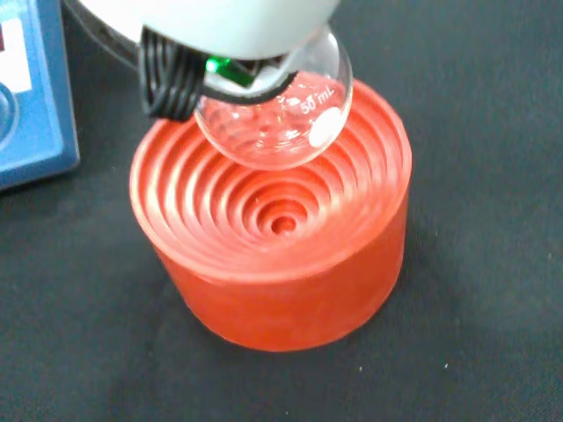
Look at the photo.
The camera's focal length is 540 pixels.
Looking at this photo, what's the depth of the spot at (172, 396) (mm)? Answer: about 187 mm
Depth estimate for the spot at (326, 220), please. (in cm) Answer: about 18.5 cm
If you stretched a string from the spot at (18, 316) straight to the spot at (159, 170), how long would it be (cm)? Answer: about 8.6 cm
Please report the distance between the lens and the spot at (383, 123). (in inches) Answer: about 7.3 in
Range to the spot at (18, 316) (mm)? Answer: about 214 mm
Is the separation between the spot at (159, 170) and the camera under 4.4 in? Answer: no
